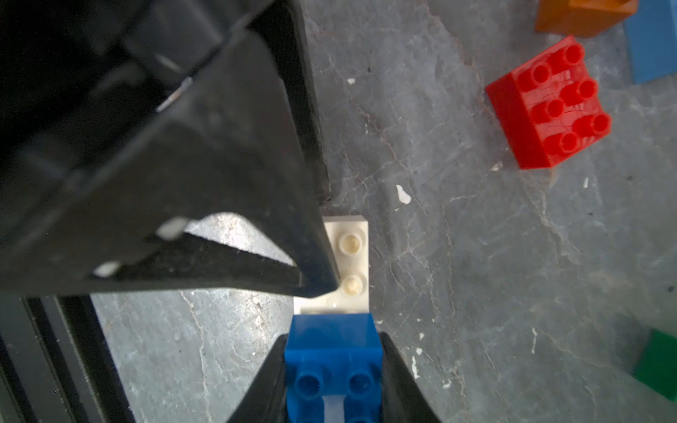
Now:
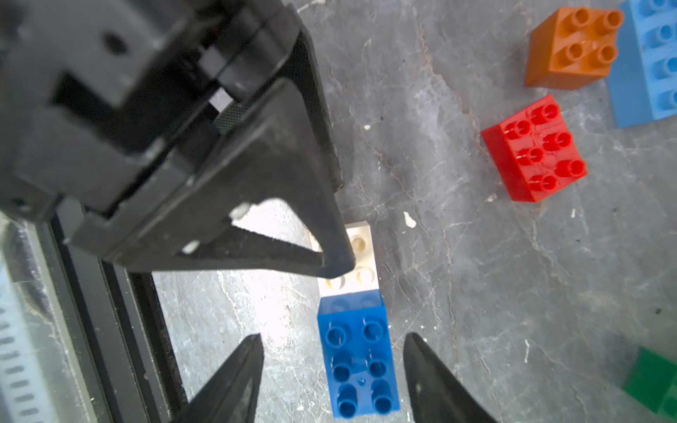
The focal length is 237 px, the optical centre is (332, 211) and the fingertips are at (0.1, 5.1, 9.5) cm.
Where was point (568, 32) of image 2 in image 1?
out of view
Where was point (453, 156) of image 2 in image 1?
[454, 117]
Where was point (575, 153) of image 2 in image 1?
[599, 106]
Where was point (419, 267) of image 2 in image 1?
[415, 250]
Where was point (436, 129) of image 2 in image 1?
[433, 84]
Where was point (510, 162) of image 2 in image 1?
[523, 119]
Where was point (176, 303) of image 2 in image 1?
[117, 306]
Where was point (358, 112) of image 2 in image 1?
[339, 61]
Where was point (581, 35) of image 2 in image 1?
out of view
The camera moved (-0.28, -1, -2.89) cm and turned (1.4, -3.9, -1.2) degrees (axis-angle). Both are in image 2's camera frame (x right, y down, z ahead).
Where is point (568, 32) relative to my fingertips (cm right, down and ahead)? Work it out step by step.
In image 1: out of view, so can't triangulate
Depth ≈ 12.9 cm
Right of the camera ≈ 12.9 cm
Down from the camera ≈ -9.1 cm
Offset = (right, down, depth) - fingertips = (12.9, -9.1, 12.9) - (0.1, 5.1, 9.5) = (12.8, -14.2, 3.4) cm
Would closing now pinch that exact spot? no
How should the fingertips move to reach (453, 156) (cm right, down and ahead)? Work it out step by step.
In image 1: (454, 117)
Lens distortion: small
With the camera's turn undone = (454, 117) rotated by (-1.4, 3.9, 1.2) degrees = (476, 123)
Disparity in y = 123 - 156 = -33 px
Pixels from centre = 123 - 211 = -88 px
Depth = (focal length · move down - pixels from centre · move ahead) / disparity = (237 · (-1) - (-88) · (-2.89)) / (-33) = (-237 - 254.32) / (-33) = -491.32 / (-33) = 14.9 cm
Right of the camera ≈ 7.7 cm
Down from the camera ≈ -3.2 cm
Offset = (right, down, depth) - fingertips = (7.7, -3.2, 14.9) - (0.1, 5.1, 9.5) = (7.6, -8.3, 5.4) cm
Would closing now pinch that exact spot? no
